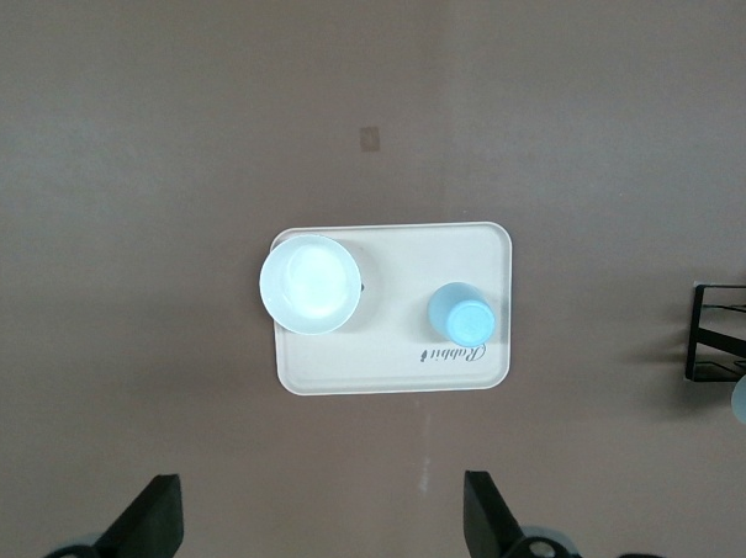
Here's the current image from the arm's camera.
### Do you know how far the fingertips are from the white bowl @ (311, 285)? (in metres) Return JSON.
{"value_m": 0.442}

